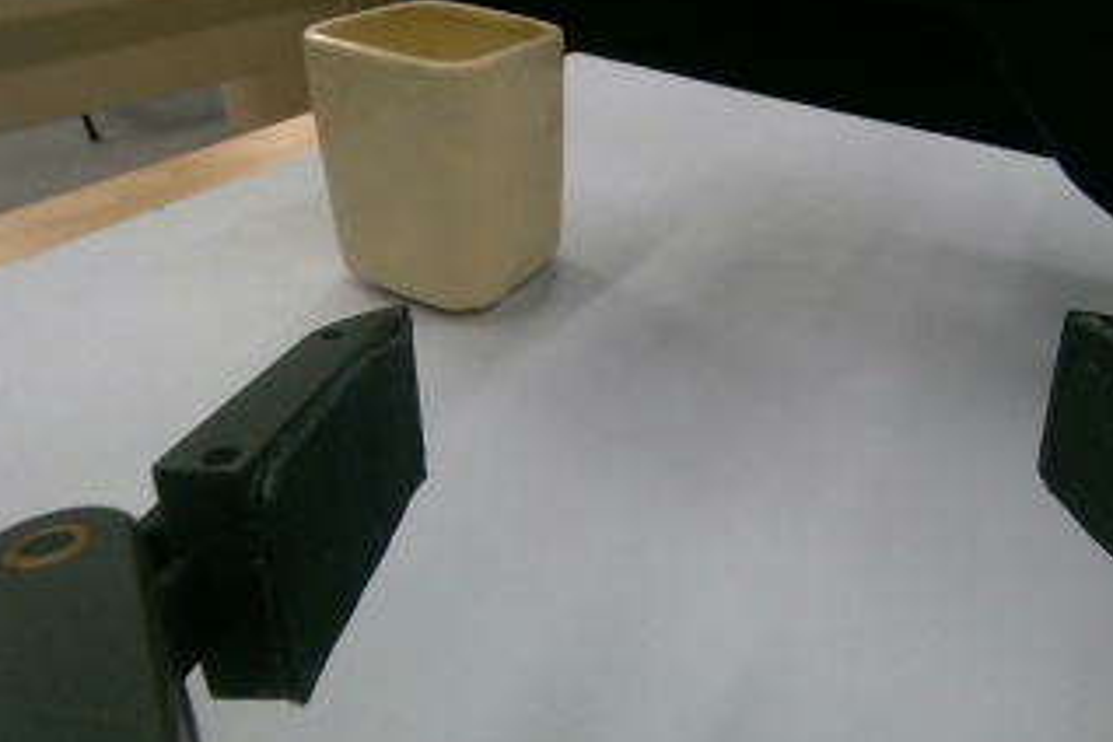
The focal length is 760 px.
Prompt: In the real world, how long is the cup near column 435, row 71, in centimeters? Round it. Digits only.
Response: 14

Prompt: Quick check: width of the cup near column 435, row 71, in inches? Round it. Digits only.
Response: 4

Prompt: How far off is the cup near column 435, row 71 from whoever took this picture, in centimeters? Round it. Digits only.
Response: 27

